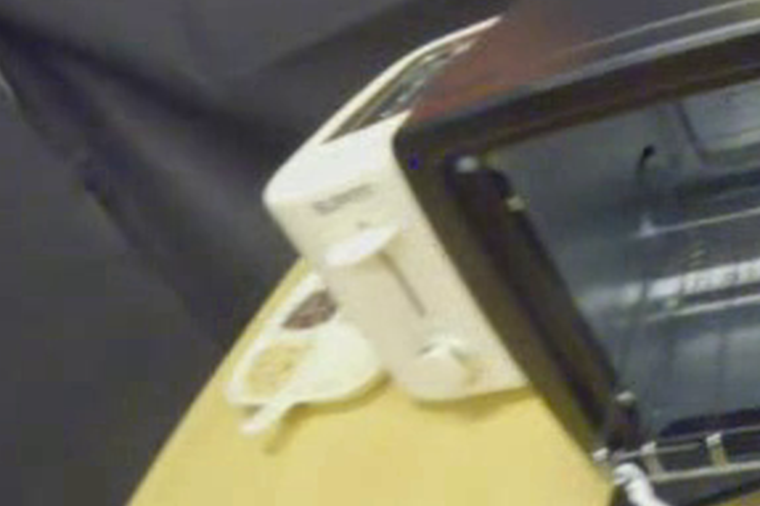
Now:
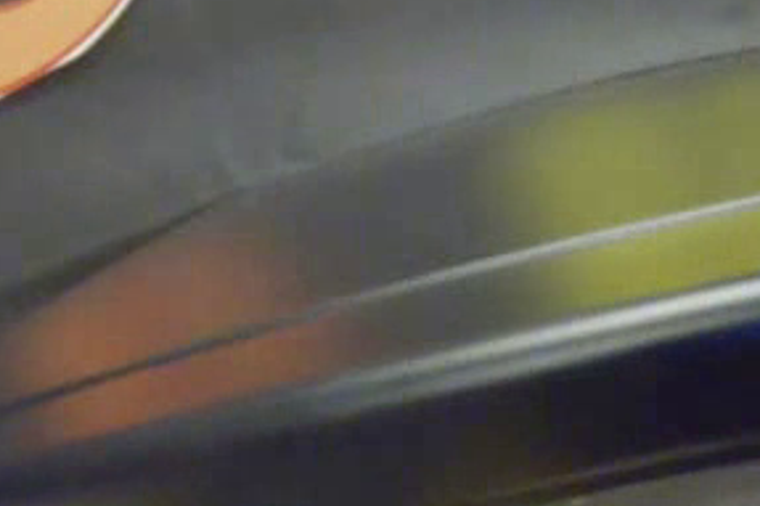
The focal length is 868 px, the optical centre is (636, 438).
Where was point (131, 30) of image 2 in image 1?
out of view
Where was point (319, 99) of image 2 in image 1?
out of view
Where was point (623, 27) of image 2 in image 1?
out of view
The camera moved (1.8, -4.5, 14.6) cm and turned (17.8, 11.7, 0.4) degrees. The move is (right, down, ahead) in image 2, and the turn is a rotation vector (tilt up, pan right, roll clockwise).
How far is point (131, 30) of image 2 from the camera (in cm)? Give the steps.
Same point in image 1: out of view, so can't triangulate
Depth ~ 43.0 cm
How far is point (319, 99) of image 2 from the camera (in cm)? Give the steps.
Same point in image 1: out of view, so can't triangulate
Depth ~ 45.3 cm
